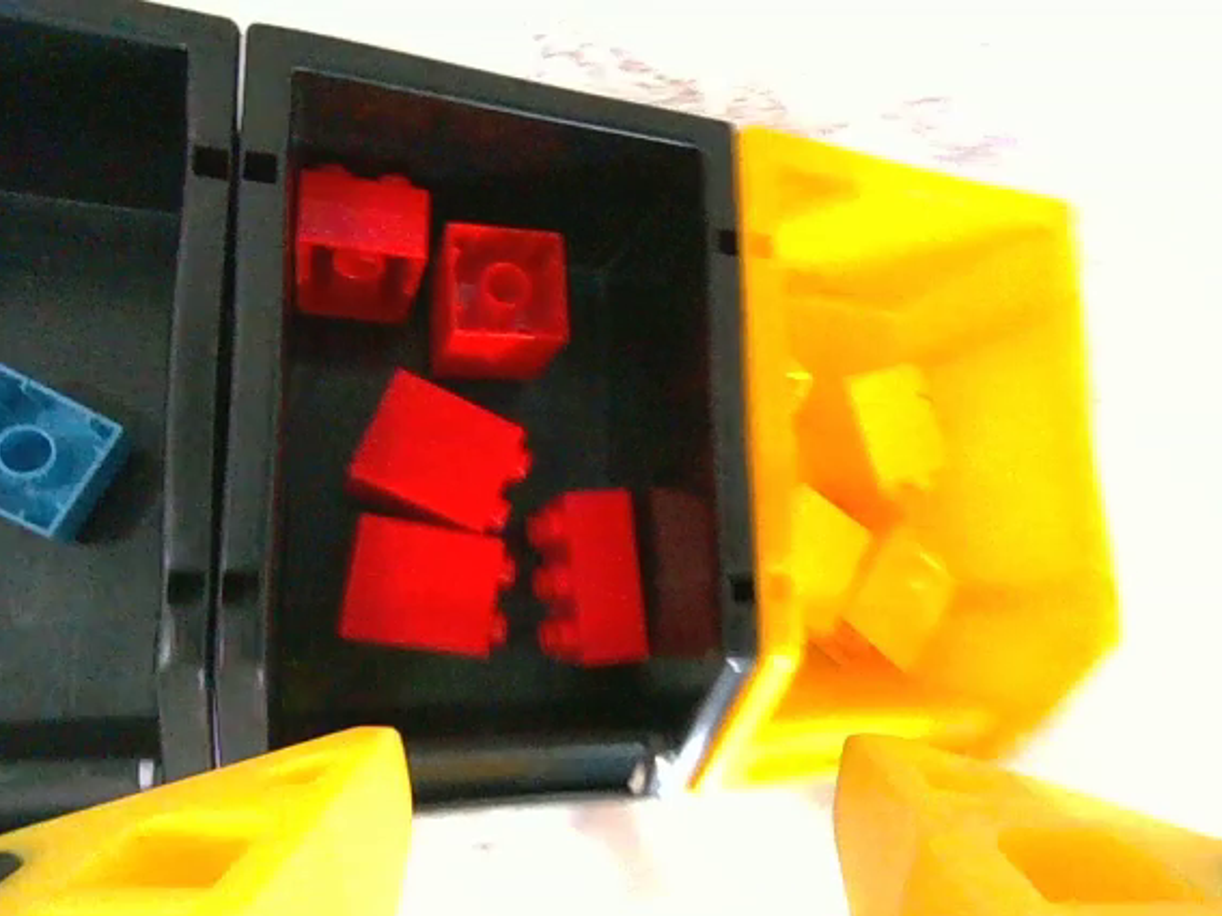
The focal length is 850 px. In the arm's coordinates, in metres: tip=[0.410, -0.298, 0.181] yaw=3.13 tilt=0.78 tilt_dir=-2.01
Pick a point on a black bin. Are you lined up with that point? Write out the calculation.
Black bin: at (641, 238)
Where the gripper would land, going straight down: (412, 706)
Gap right in the picture ≈ 0.053 m
Gap up in the picture ≈ 0.137 m
Picture right, in the arm's axes = (cos(yaw), sin(yaw)) = (cos(3.13), sin(3.13)) = (-1.000, 0.012)
Picture up, in the arm's axes = (-sin(yaw), cos(yaw)) = (-0.012, -1.000)
Move = gap right × picture right + gap up × picture up = 0.053 × (-1.000, 0.012) + 0.137 × (-0.012, -1.000) = (-0.055, -0.136) m
Target = tip + move = (0.410, -0.298) + (-0.055, -0.136) = (0.355, -0.434) m
Distance to move = √((-0.055)² + (-0.136)²) = 0.147 m
Lined up (within 0.02 m)? 0.147 ≥ 0.02, so no
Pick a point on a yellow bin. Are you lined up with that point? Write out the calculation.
Yellow bin: at (1007, 432)
Where the gripper would land, going straight down: (412, 706)
Gap right in the picture ≈ 0.174 m
Gap up in the picture ≈ 0.087 m
Picture right, in the arm's axes = (cos(yaw), sin(yaw)) = (cos(3.13), sin(3.13)) = (-1.000, 0.012)
Picture up, in the arm's axes = (-sin(yaw), cos(yaw)) = (-0.012, -1.000)
Move = gap right × picture right + gap up × picture up = 0.174 × (-1.000, 0.012) + 0.087 × (-0.012, -1.000) = (-0.175, -0.085) m
Target = tip + move = (0.410, -0.298) + (-0.175, -0.085) = (0.235, -0.383) m
Distance to move = √((-0.175)² + (-0.085)²) = 0.195 m
Lined up (within 0.02 m)? 0.195 ≥ 0.02, so no
